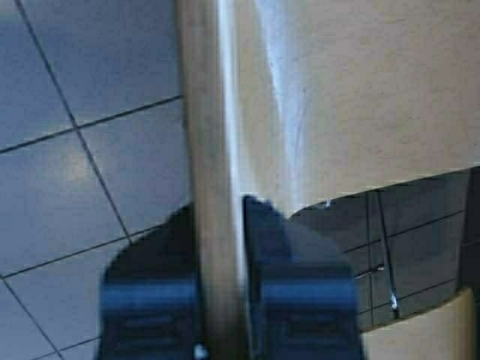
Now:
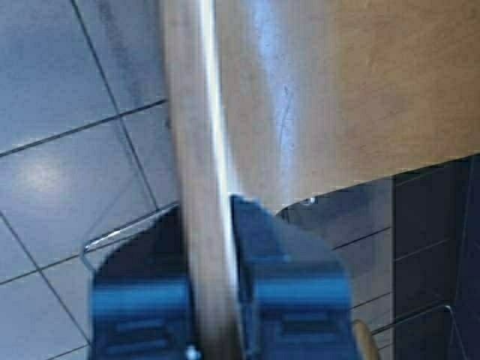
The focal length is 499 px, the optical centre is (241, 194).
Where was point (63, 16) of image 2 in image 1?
out of view
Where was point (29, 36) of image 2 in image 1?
out of view
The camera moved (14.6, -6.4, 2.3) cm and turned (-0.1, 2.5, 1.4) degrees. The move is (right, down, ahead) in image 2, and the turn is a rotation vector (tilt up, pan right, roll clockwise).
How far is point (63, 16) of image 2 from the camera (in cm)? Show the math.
Match in image 1: out of view, so can't triangulate
Estimated depth ≈ 75.5 cm
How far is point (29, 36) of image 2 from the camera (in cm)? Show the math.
Match in image 1: out of view, so can't triangulate
Estimated depth ≈ 75.9 cm
